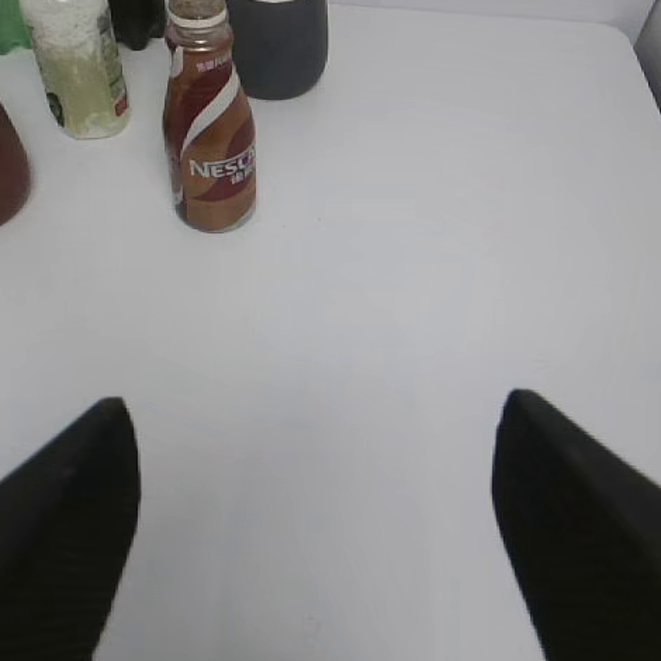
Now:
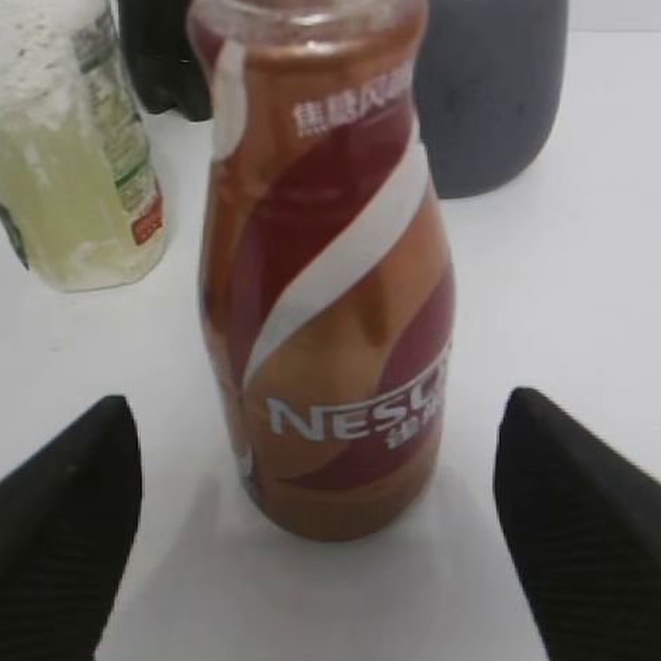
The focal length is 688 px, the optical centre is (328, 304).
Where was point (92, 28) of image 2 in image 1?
[104, 15]
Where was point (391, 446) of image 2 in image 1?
[232, 183]
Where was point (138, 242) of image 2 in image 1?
[117, 115]
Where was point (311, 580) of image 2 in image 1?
[205, 244]
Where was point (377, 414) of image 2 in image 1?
[226, 167]
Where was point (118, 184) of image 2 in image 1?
[110, 85]
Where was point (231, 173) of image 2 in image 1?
[177, 82]
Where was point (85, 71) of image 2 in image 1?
[101, 33]
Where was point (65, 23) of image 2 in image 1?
[95, 13]
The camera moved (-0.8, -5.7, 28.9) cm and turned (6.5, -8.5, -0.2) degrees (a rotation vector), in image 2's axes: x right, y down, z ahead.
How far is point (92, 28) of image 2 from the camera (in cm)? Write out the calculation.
Match in image 1: (104, 15)
Lens distortion: small
Corrected for the turn = (104, 15) rotated by (-6.5, 8.5, 0.2) degrees = (220, 111)
Disparity in x = 220 - 92 = 128 px
Pixels from centre = 220 - 328 = -108 px
Depth = (focal length * move right - pixels from centre * move ahead) / disparity = (688 * (-0.8) - (-108) * 28.9) / 128 = (-550.4 - (-3121.2)) / 128 = 2570.8 / 128 = 20.1 cm
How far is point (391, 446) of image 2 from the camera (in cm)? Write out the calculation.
Match in image 1: (232, 183)
Lens distortion: small
Corrected for the turn = (232, 183) rotated by (-6.5, 8.5, 0.2) degrees = (336, 263)
Disparity in y = 263 - 446 = -183 px
Pixels from centre = 263 - 304 = -41 px
Depth = (focal length * move down - pixels from centre * move ahead) / disparity = (688 * (-5.7) - (-41) * 28.9) / (-183) = (-3921.6 - (-1184.9)) / (-183) = -2736.7 / (-183) = 15.0 cm
